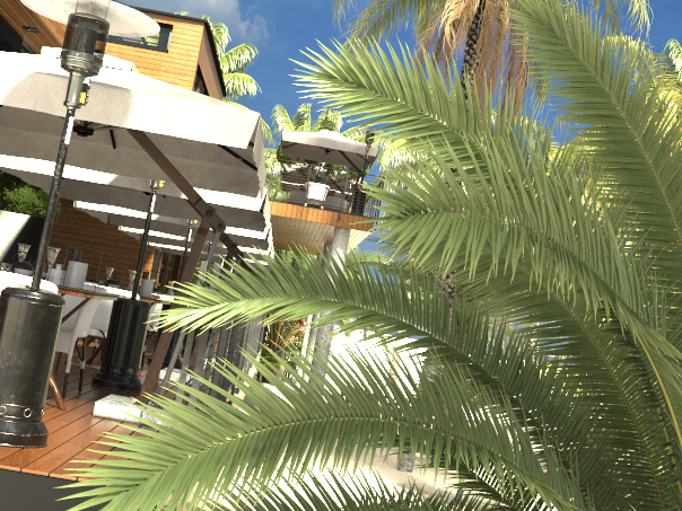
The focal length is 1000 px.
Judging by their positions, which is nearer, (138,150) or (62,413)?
(62,413)

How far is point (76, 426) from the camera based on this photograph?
5.64m

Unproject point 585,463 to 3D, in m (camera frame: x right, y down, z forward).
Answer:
(1.01, 0.86, 4.18)

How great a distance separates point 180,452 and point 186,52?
2063 centimetres

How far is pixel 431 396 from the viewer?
3.37 m

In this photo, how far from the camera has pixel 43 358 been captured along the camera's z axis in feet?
15.7

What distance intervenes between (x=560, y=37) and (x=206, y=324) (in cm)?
219

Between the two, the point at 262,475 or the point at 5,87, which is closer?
the point at 262,475

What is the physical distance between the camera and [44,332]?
477 centimetres

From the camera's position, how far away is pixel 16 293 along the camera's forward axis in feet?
15.5

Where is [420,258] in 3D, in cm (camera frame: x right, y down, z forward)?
(44, 2, 552)

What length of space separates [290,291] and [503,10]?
56.9 feet

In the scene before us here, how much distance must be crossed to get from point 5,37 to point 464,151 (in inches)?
252

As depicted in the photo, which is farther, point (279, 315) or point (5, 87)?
point (5, 87)

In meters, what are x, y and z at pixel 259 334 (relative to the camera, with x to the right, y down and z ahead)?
(-1.50, 1.44, 18.44)

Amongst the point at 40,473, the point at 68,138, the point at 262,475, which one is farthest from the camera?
the point at 68,138

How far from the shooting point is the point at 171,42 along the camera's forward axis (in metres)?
22.7

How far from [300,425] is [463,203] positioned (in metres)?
0.94

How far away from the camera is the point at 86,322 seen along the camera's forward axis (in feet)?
23.3

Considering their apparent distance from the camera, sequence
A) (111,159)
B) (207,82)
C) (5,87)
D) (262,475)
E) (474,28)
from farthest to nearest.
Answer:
(207,82)
(474,28)
(111,159)
(5,87)
(262,475)

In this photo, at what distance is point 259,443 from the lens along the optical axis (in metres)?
3.00

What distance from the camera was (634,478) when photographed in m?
4.34

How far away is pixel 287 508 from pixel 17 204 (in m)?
13.9
